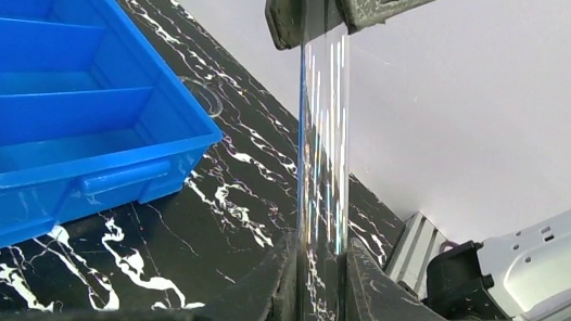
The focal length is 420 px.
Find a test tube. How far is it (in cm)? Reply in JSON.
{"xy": [324, 171], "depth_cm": 12.2}
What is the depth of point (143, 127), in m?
0.430
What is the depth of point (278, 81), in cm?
73.3
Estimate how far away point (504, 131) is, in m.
0.656
